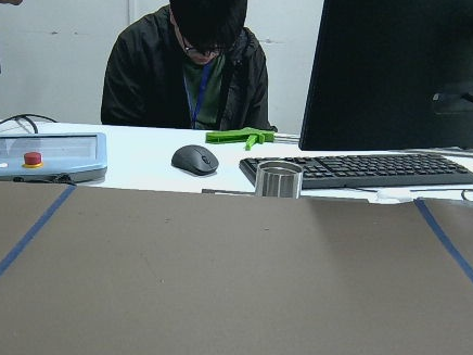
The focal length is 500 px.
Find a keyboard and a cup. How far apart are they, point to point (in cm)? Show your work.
Keyboard: pixel (376, 169), depth ≈ 95.5 cm
Cup: pixel (278, 178), depth ≈ 60.5 cm
Gap across the image ≈ 24.7 cm
Depth gap = 95.5 − 60.5 = 35.0 cm
Total distance = √(gap across the image² + depth gap²) = √(24.7² + 35.0²) = 42.8 cm
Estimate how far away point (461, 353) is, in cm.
33.9
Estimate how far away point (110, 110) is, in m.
1.403
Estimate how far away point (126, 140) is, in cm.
114.4
